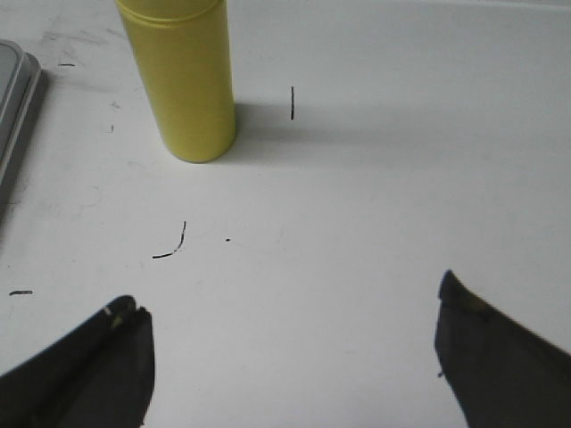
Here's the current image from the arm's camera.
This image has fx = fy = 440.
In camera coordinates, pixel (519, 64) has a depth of 43.9 cm.
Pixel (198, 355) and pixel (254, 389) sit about 4.4 cm from each other.
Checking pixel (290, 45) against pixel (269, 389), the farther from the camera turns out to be pixel (290, 45).
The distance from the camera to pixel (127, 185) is 35.3 cm.
